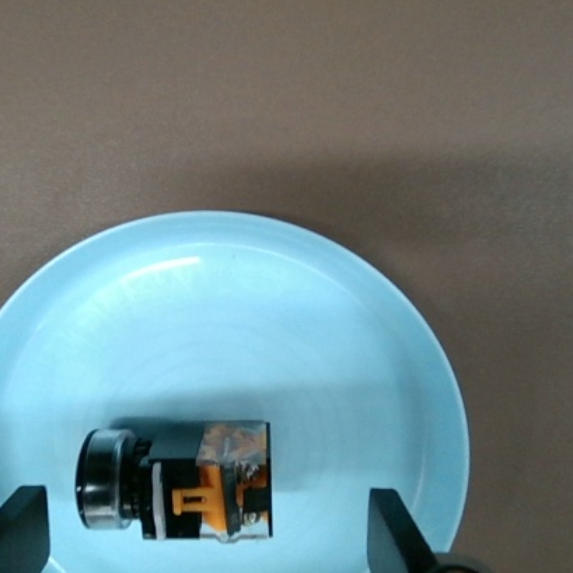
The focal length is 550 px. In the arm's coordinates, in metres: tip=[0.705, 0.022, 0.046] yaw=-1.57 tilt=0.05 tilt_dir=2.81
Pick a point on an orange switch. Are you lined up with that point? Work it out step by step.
Orange switch: pixel (181, 481)
Going straight down, the gripper lands at: (211, 496)
Offset right in the picture ≈ -0.010 m
Offset up in the picture ≈ 0.004 m
Picture right, in the arm's axes = (cos(yaw), sin(yaw)) = (cos(-1.57), sin(-1.57)) = (0.001, -1.000)
Picture up, in the arm's axes = (-sin(yaw), cos(yaw)) = (1.000, 0.001)
Move = offset right * picture right + offset up * picture up = -0.010 * (0.001, -1.000) + 0.004 * (1.000, 0.001) = (0.004, 0.010) m
New position = tip + move = (0.705, 0.022) + (0.004, 0.010) = (0.709, 0.032) m
Length of the move = sqrt(0.004^2 + 0.010^2) = 0.011 m
Lined up (within 0.02 m)? 0.011 < 0.02, so yes
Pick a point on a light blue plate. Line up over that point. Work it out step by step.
Light blue plate: pixel (210, 251)
Going straight down, the gripper lands at: (211, 496)
Offset right in the picture ≈ 0.000 m
Offset up in the picture ≈ 0.079 m
Picture right, in the arm's axes = (cos(yaw), sin(yaw)) = (cos(-1.57), sin(-1.57)) = (0.001, -1.000)
Picture up, in the arm's axes = (-sin(yaw), cos(yaw)) = (1.000, 0.001)
Move = offset right * picture right + offset up * picture up = 0.000 * (0.001, -1.000) + 0.079 * (1.000, 0.001) = (0.079, 0.000) m
New position = tip + move = (0.705, 0.022) + (0.079, 0.000) = (0.784, 0.022) m
Length of the move = sqrt(0.079^2 + 0.000^2) = 0.079 m
Lined up before the move (within 0.02 m)? 0.079 >= 0.02, so no
